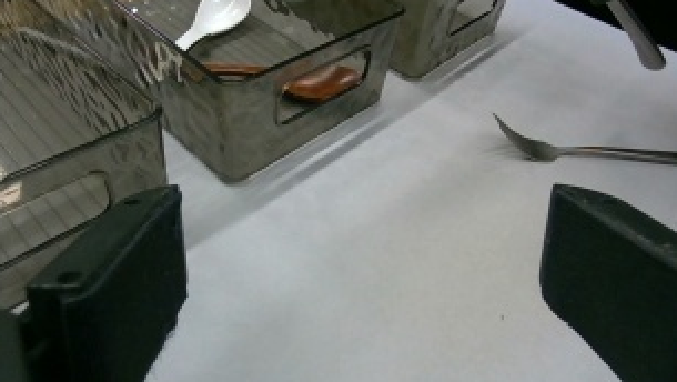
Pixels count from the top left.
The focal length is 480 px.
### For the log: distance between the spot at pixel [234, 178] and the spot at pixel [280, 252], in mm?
I get 58 mm.

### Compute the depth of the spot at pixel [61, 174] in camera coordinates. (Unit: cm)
The spot at pixel [61, 174] sits about 19.6 cm away.

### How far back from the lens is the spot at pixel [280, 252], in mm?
Depth: 269 mm.

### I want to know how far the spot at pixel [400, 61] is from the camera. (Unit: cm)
That's 39.7 cm.

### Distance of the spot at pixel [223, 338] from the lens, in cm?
Somewhere near 23.0 cm.

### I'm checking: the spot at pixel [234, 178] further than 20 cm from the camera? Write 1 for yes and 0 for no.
1

